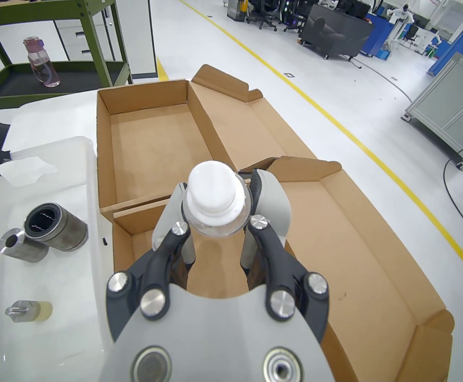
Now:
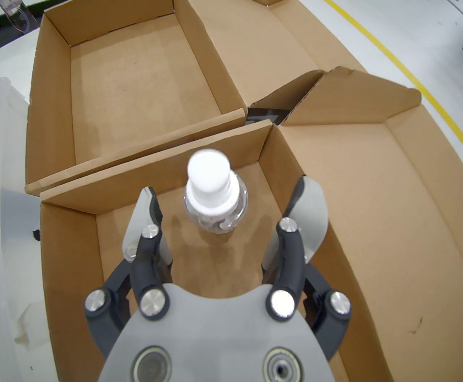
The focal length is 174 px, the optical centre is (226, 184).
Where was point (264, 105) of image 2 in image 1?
[247, 170]
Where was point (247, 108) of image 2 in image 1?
[237, 172]
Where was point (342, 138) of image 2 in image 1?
[290, 189]
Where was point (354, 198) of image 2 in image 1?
[297, 221]
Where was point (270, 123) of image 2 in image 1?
[251, 180]
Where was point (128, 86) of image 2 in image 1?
[156, 149]
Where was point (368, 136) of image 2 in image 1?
[307, 188]
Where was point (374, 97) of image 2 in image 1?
[307, 167]
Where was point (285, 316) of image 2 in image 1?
on the gripper
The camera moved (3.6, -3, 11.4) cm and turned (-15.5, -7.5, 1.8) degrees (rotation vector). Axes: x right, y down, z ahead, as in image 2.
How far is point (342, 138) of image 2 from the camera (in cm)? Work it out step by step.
In image 1: (290, 189)
Lens distortion: too large to triangulate
Depth ≈ 17.7 cm
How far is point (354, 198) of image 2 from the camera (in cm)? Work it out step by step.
In image 1: (297, 221)
Lens distortion: too large to triangulate
Depth ≈ 14.5 cm
